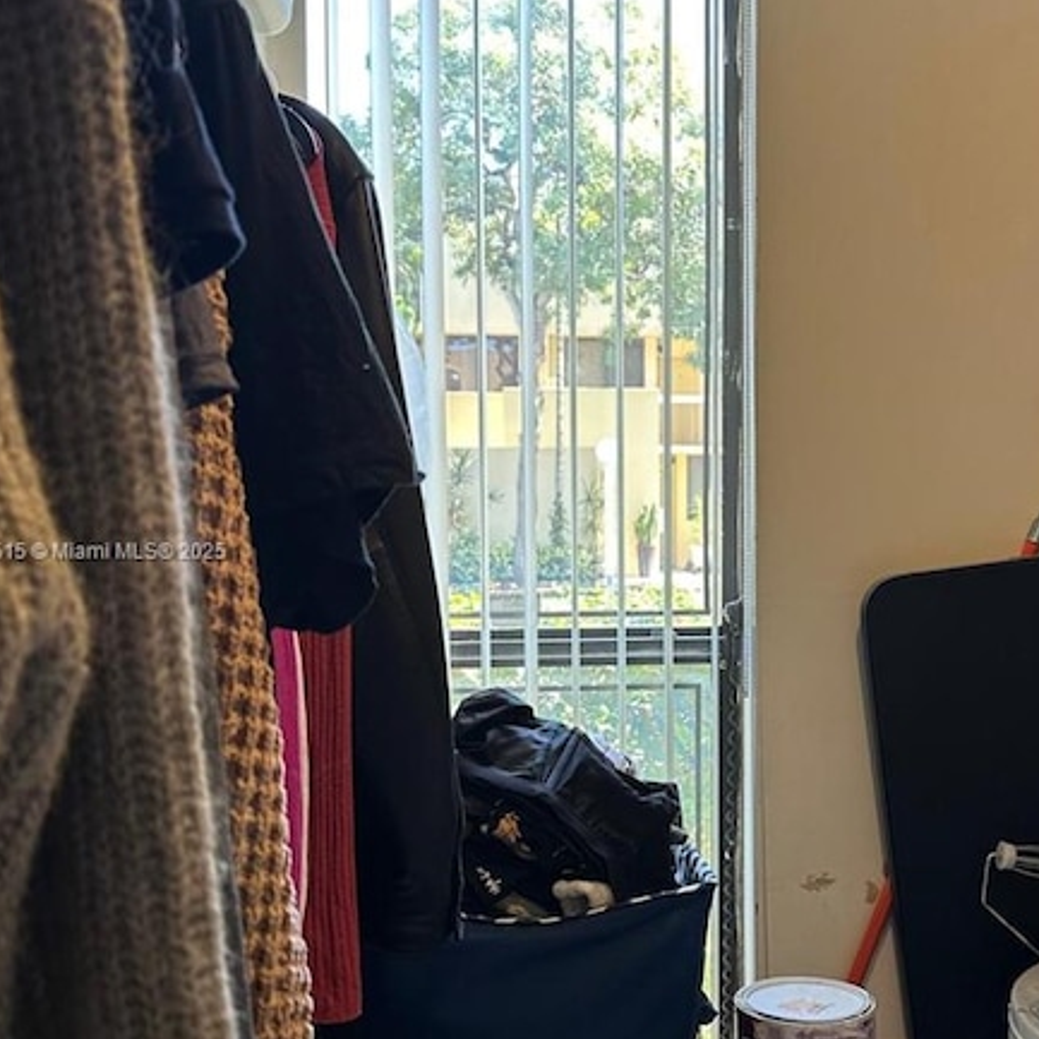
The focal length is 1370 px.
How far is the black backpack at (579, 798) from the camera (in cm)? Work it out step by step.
Opposite edges: (460, 802), (680, 802)
True size ≈ 24.3 cm
Size in the image = 680 - 460 = 220 px
Depth = focal length × true size / size in the image = 1370 × 24.3 / 220 = 151.3 cm
